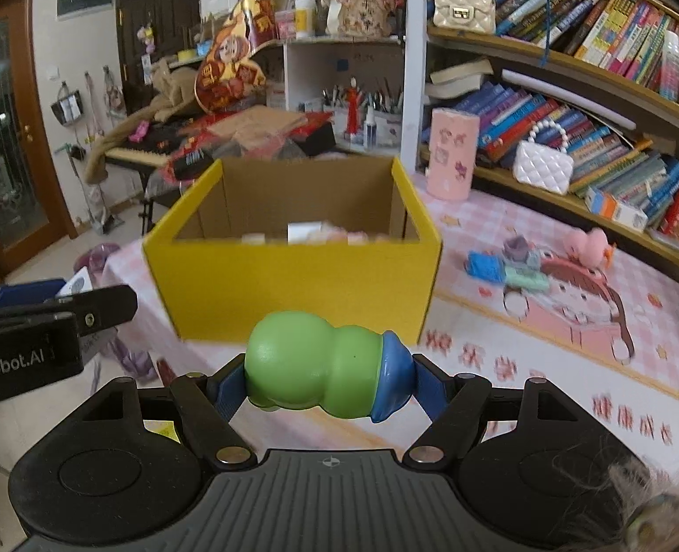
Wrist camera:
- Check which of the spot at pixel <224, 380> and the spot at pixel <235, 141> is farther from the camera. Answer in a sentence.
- The spot at pixel <235, 141> lies farther out.
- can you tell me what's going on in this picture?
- a black gripper is holding a rounded green and blue object above a table, with an open cardboard box and shelves of books behind it.
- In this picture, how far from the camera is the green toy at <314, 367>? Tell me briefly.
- Maybe 0.117 m.
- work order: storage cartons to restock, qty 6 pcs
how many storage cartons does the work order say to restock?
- it says to restock 6 pcs.
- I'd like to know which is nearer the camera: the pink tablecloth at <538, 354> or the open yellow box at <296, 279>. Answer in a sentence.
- The open yellow box is in front.
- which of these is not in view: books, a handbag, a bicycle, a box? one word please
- bicycle
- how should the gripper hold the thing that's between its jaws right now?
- keep a steady, gentle squeeze on both ends so it doesn't slip or get crushed.
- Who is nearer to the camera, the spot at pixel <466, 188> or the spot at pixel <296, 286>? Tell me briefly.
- The spot at pixel <296, 286>, by the look of it.
